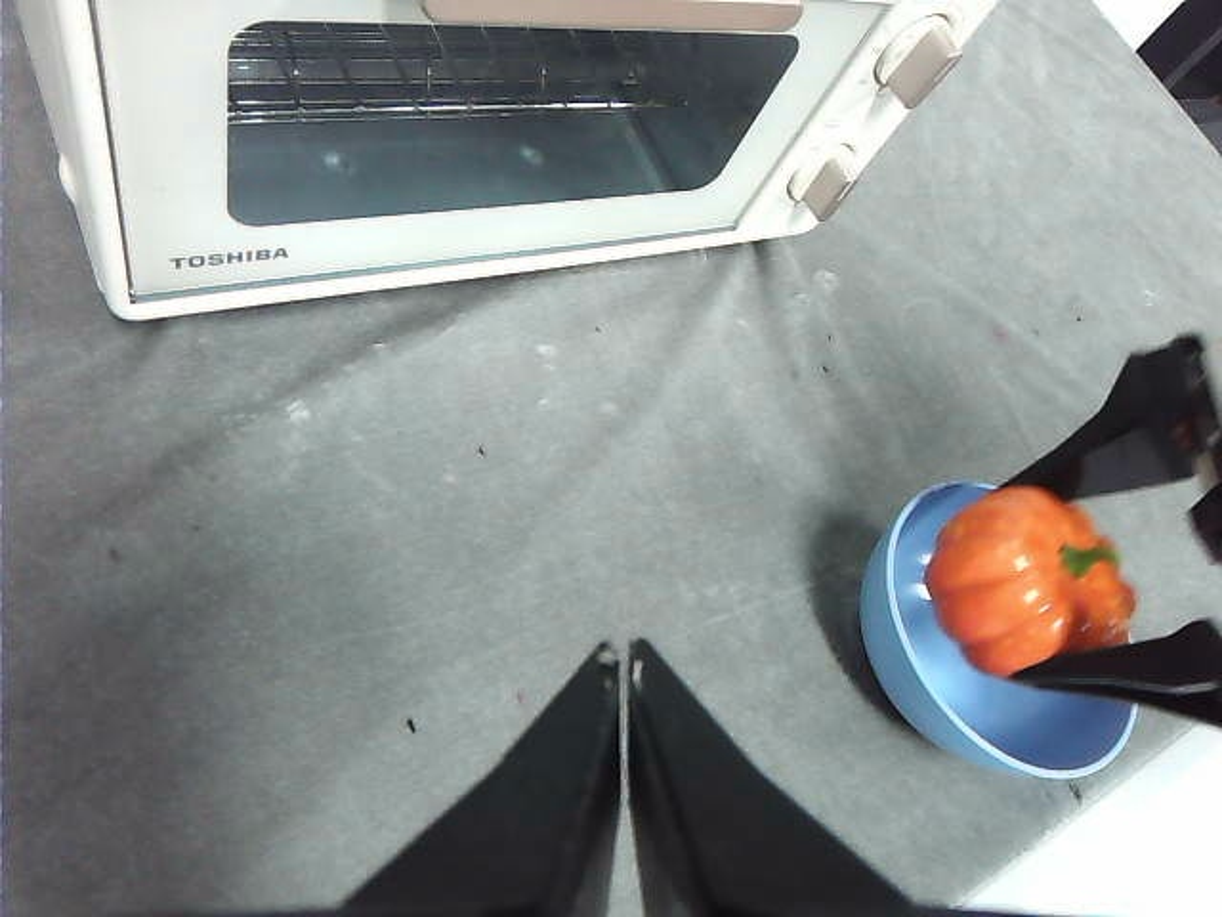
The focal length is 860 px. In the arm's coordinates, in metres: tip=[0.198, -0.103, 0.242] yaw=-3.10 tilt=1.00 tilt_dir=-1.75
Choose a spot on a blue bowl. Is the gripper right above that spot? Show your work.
Blue bowl: pixel (1003, 725)
Where the gripper would land: (417, 897)
Gap right in the picture ≈ 0.260 m
Gap up in the picture ≈ 0.082 m
Picture right, in the arm's axes = (cos(yaw), sin(yaw)) = (cos(-3.10), sin(-3.10)) = (-0.999, -0.042)
Picture up, in the arm's axes = (-sin(yaw), cos(yaw)) = (0.042, -0.999)
Move = gap right * picture right + gap up * picture up = 0.260 * (-0.999, -0.042) + 0.082 * (0.042, -0.999) = (-0.256, -0.093) m
Goal = tip + move = (0.198, -0.103) + (-0.256, -0.093) = (-0.058, -0.196) m
Distance to move = sqrt((-0.256)^2 + (-0.093)^2) = 0.272 m
Lined up (within 0.02 m)? 0.272 >= 0.02, so no
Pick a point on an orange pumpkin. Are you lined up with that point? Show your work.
Orange pumpkin: pixel (1024, 583)
Where the gripper would land: (417, 897)
Gap right in the picture ≈ 0.207 m
Gap up in the picture ≈ 0.106 m
Picture right, in the arm's axes = (cos(yaw), sin(yaw)) = (cos(-3.10), sin(-3.10)) = (-0.999, -0.042)
Picture up, in the arm's axes = (-sin(yaw), cos(yaw)) = (0.042, -0.999)
Move = gap right * picture right + gap up * picture up = 0.207 * (-0.999, -0.042) + 0.106 * (0.042, -0.999) = (-0.202, -0.115) m
Goal = tip + move = (0.198, -0.103) + (-0.202, -0.115) = (-0.004, -0.218) m
Distance to move = sqrt((-0.202)^2 + (-0.115)^2) = 0.232 m
Lined up (within 0.02 m)? 0.232 >= 0.02, so no
